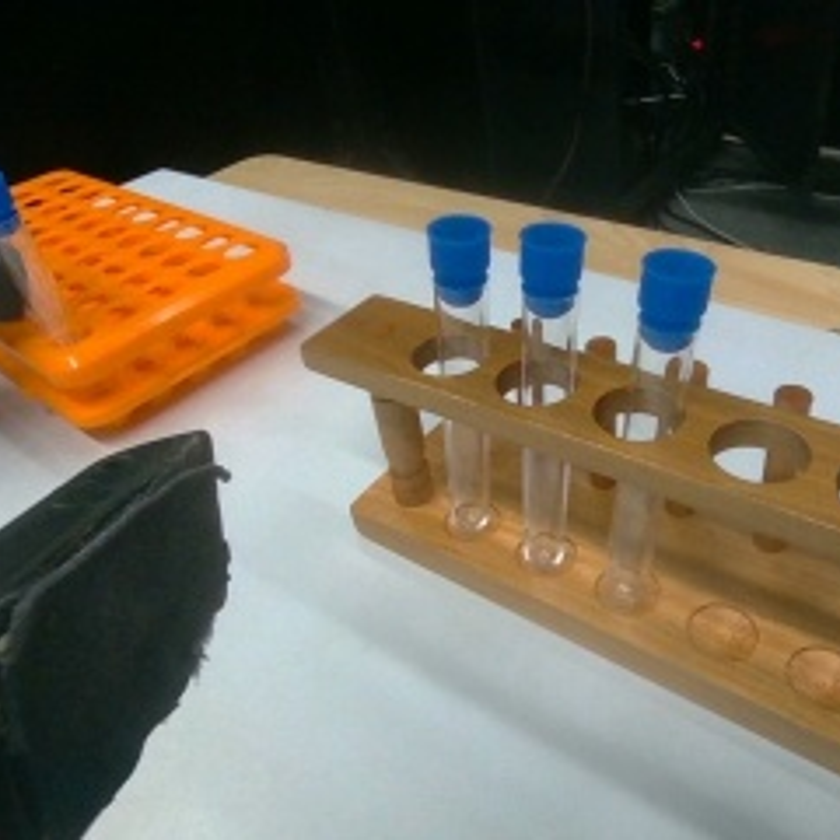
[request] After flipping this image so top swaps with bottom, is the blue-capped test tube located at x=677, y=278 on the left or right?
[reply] Right.
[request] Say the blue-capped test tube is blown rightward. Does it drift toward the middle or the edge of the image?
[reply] The edge.
